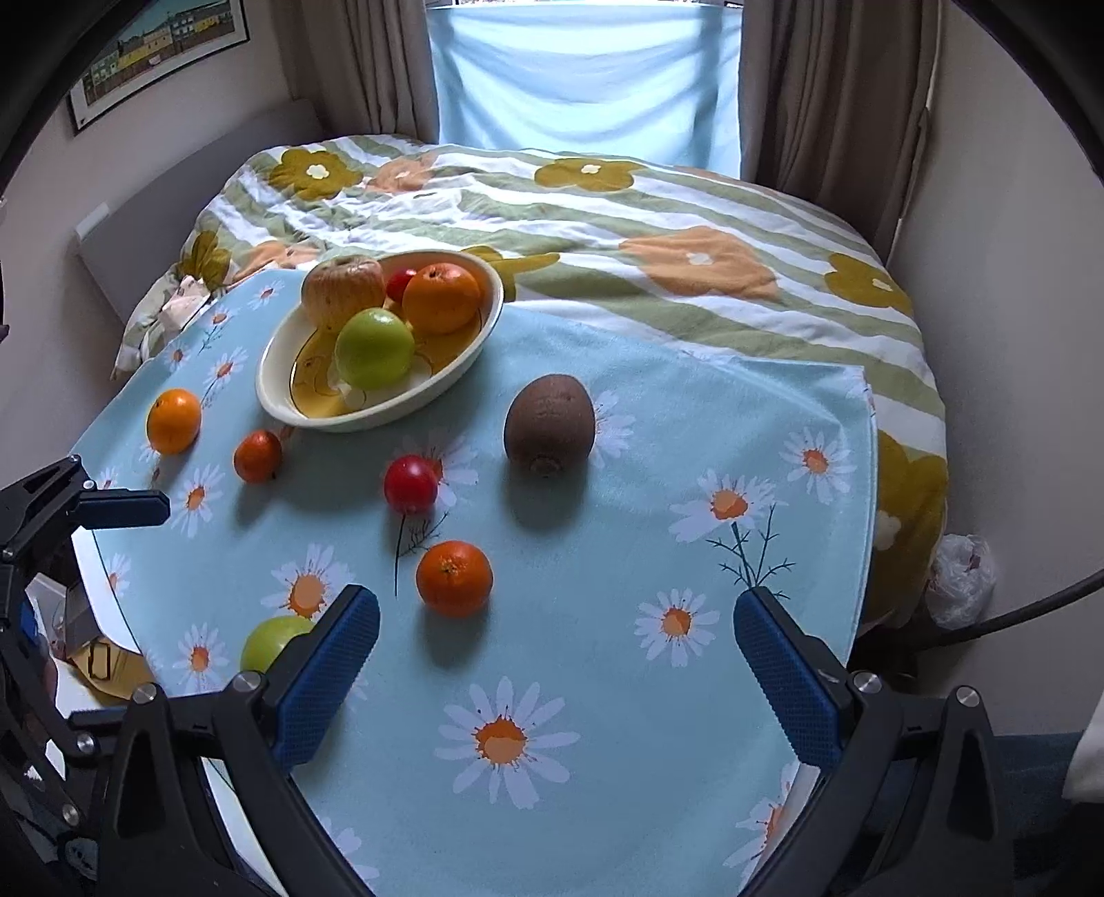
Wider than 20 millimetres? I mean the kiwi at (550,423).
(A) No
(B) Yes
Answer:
(B)
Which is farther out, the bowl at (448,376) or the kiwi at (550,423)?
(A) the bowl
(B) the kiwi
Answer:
(A)
